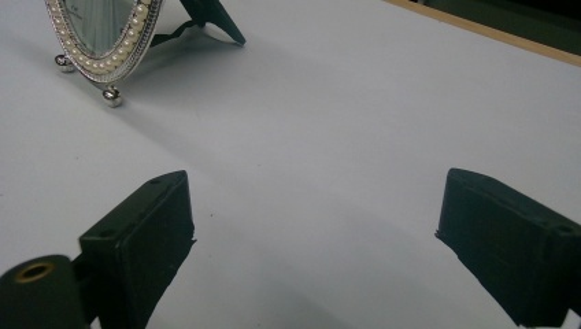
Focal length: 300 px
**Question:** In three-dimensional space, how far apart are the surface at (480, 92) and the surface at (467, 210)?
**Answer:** My estimate is 23.7 centimeters.

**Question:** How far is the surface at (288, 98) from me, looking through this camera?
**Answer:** Maybe 22.8 centimeters.

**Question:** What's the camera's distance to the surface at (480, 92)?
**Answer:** Its depth is about 27.0 centimeters.

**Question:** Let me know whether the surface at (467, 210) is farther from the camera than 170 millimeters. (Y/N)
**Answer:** N

